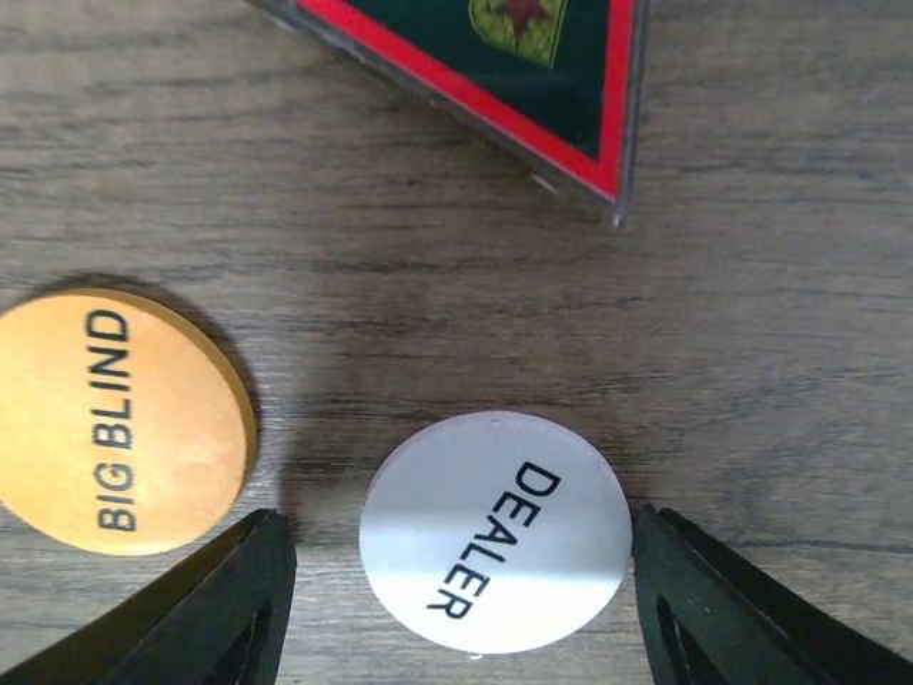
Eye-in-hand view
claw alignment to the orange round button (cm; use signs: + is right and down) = (-5.5, -2.1)
